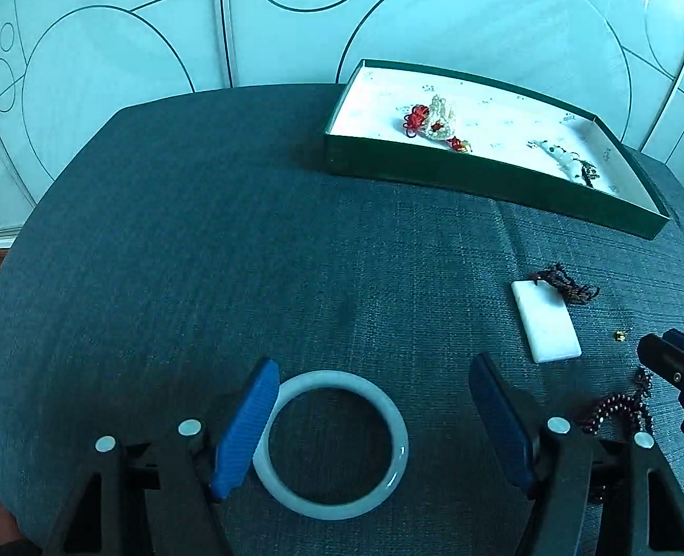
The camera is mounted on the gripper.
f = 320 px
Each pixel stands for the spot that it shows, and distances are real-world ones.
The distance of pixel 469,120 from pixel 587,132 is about 198 mm.
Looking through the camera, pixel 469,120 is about 301 mm away.
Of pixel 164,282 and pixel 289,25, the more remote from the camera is pixel 289,25.
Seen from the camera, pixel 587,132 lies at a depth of 312 mm.
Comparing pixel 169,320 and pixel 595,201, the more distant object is pixel 595,201.
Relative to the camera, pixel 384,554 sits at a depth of 100 mm.
